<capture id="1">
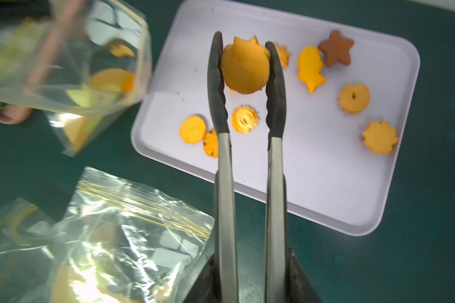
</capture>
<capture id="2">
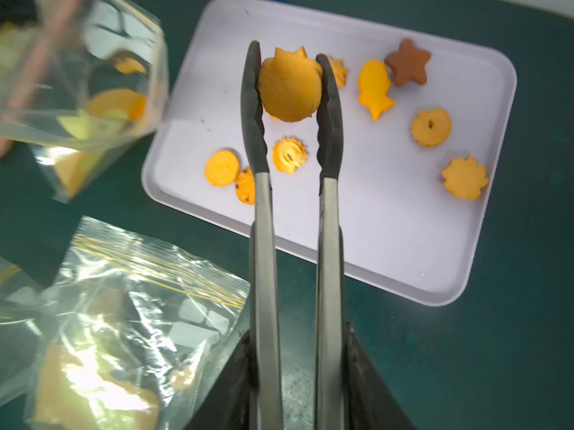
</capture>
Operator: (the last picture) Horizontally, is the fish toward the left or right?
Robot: right
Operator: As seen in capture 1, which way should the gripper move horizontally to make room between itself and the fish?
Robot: left
